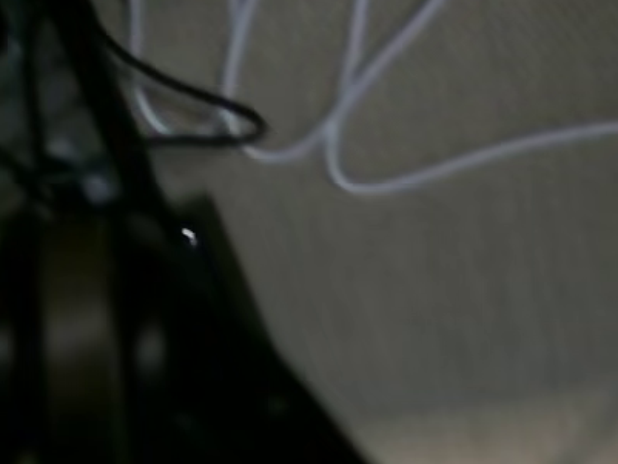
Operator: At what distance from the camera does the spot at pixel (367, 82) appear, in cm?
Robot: 56.4
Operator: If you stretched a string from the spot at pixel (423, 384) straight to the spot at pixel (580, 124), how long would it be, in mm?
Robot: 205
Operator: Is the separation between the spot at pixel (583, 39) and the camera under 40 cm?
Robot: No
